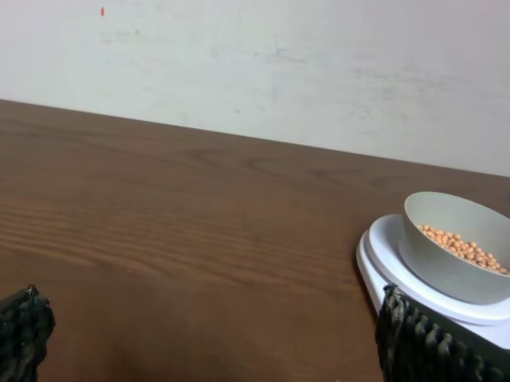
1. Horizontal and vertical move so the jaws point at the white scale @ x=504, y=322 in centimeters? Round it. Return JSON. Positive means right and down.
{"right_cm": 25, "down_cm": 16}
